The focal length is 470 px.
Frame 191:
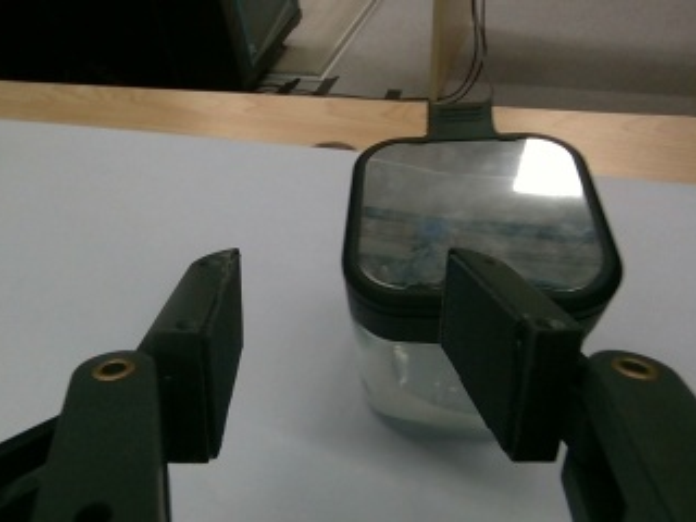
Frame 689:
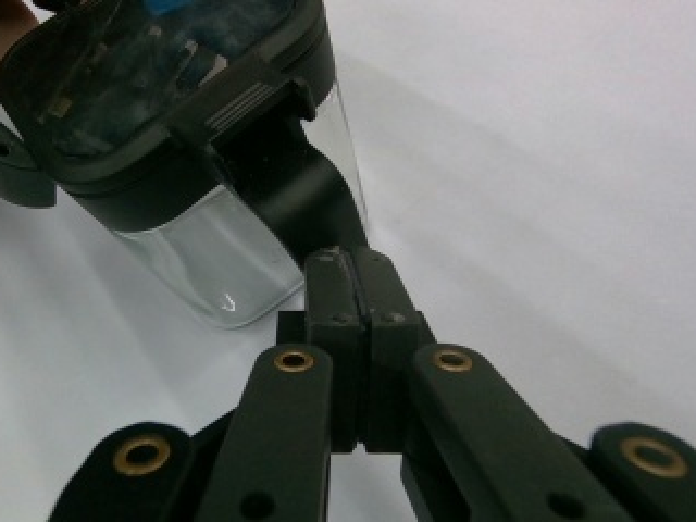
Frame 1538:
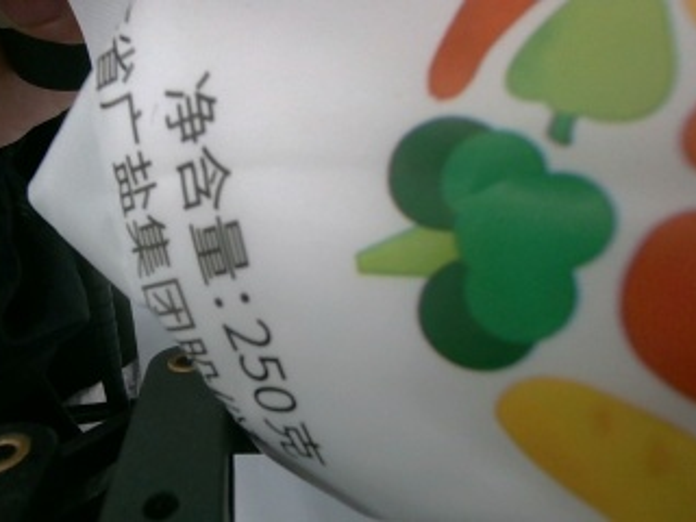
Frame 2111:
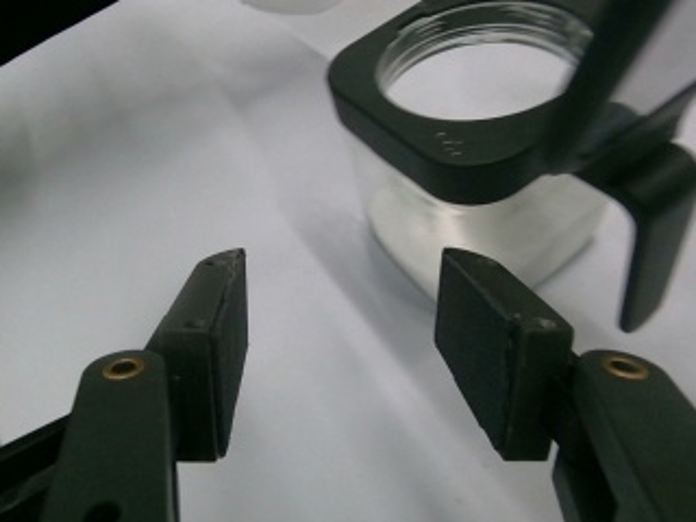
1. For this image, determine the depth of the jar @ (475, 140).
Around 11.5 cm
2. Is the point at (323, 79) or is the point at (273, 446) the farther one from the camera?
The point at (323, 79)
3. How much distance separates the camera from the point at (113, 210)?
Around 25.6 cm
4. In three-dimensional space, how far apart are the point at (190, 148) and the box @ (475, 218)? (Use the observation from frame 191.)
Around 26.3 cm
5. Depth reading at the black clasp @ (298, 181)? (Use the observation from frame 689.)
Around 9.8 cm
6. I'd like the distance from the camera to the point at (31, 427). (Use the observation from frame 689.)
Around 15.9 cm
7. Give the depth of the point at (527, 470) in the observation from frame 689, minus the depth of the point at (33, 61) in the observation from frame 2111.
-33.8 cm
